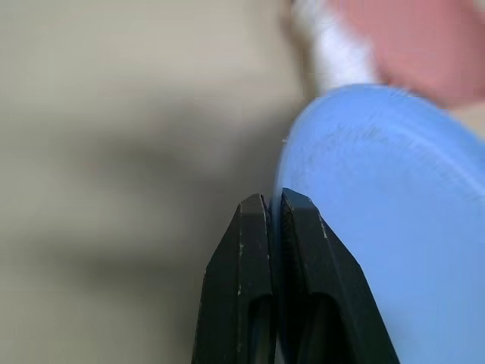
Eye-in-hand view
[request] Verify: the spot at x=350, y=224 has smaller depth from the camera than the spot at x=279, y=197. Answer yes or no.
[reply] No.
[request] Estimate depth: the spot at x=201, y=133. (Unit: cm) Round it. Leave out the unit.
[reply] 16
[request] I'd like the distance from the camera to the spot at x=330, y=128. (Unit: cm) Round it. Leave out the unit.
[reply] 15
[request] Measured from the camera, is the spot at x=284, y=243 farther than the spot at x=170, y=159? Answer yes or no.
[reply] No.
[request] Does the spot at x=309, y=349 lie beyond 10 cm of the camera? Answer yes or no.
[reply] No.
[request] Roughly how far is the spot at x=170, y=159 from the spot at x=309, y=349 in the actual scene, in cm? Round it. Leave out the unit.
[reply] 11
